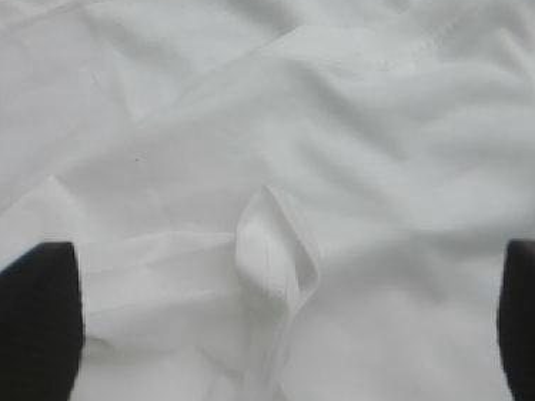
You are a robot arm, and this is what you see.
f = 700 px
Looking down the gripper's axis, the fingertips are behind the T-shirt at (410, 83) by 24.5 cm.
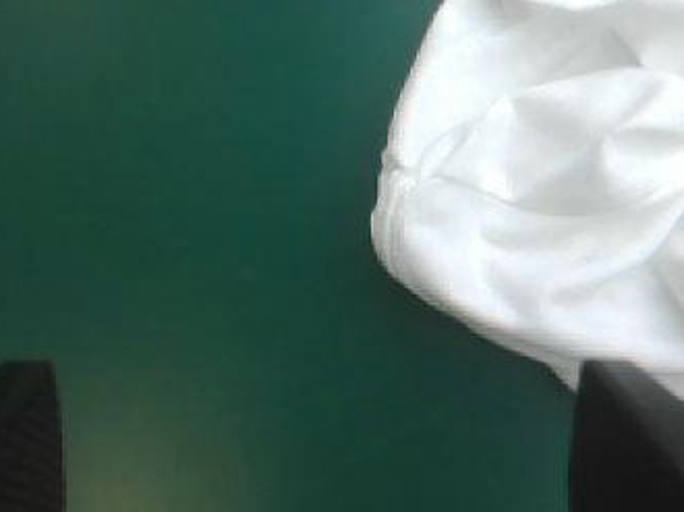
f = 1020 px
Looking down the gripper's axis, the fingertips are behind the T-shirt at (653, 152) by 18.1 cm.
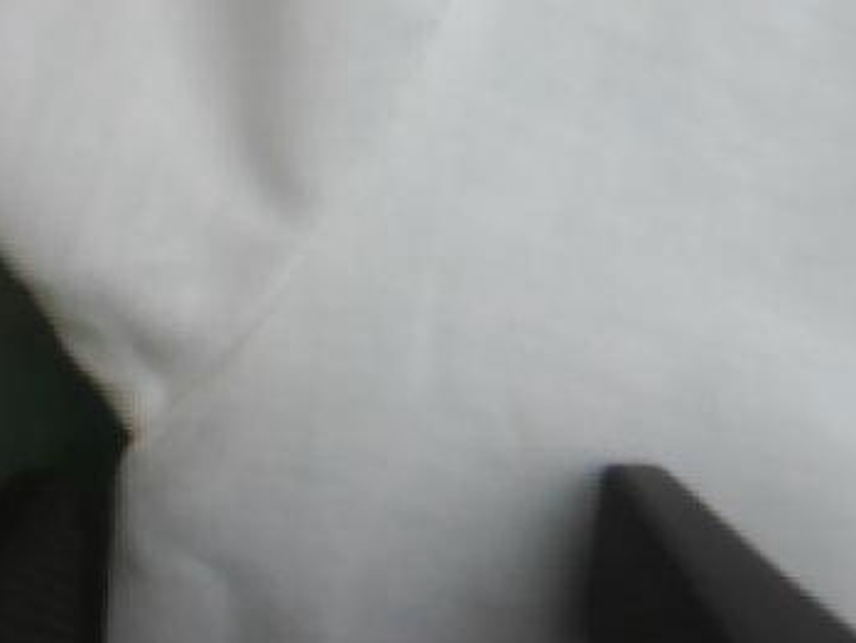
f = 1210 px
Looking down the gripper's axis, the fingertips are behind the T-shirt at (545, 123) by 1.3 cm.
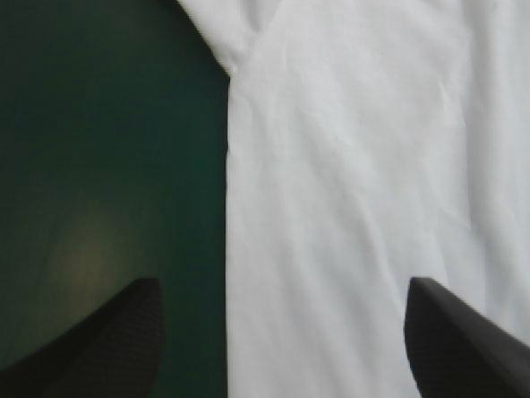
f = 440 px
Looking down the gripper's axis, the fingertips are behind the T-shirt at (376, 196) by 11.8 cm.
